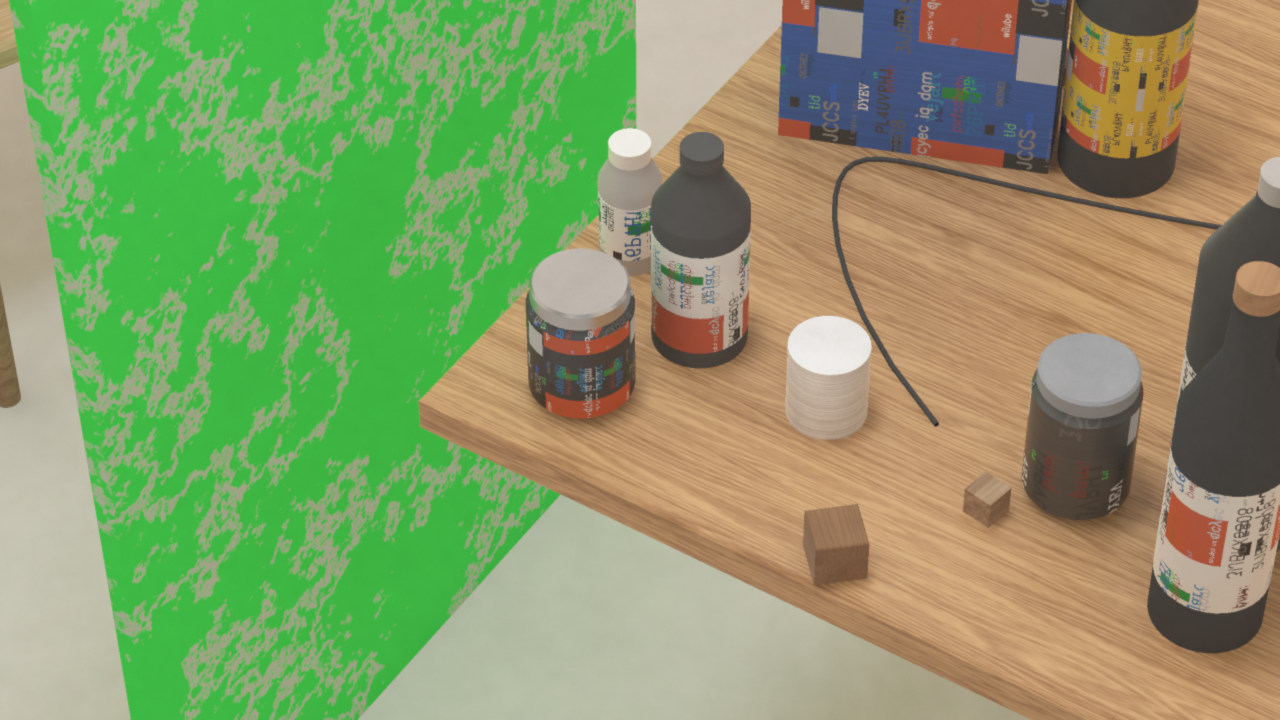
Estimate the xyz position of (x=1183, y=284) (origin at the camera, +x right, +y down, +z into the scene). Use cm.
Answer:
(39.1, -5.4, 250.4)

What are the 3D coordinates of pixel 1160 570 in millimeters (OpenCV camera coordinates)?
(335, 136, 2241)

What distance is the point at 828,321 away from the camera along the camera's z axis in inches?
94.00

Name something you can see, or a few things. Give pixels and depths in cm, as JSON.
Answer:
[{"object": "jar", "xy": [1082, 426], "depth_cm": 227.3}]

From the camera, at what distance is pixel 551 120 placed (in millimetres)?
3137

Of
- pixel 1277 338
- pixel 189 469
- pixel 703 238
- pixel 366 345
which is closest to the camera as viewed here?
pixel 1277 338

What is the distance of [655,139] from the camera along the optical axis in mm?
3864

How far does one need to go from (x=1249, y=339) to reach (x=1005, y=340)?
39.0 centimetres

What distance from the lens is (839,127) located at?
102.37 inches

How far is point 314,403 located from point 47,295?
0.82 meters

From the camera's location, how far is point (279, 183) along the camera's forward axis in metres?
2.76

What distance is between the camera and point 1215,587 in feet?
7.26

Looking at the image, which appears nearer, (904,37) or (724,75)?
(904,37)

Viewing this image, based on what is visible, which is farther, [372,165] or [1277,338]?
[372,165]

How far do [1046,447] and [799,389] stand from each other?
18.0cm

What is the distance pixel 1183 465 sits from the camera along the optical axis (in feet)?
7.09

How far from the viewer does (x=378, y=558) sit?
125.38 inches

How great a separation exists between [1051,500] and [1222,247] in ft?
0.82
